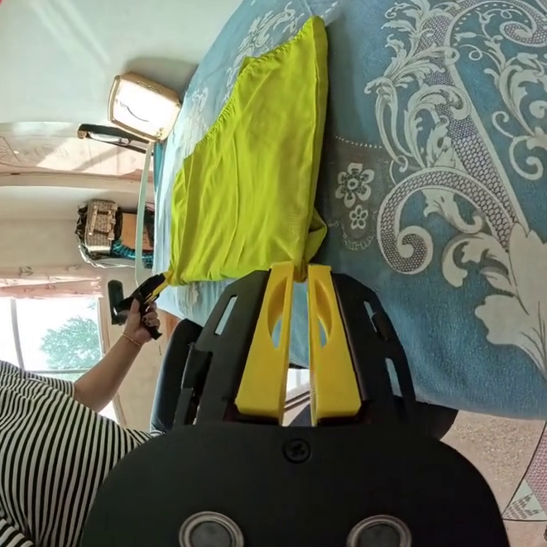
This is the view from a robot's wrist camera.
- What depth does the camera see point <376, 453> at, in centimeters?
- 4.2 cm
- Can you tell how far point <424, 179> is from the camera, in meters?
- 0.147 m
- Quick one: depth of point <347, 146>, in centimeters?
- 21.1 cm
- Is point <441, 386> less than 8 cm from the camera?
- nope
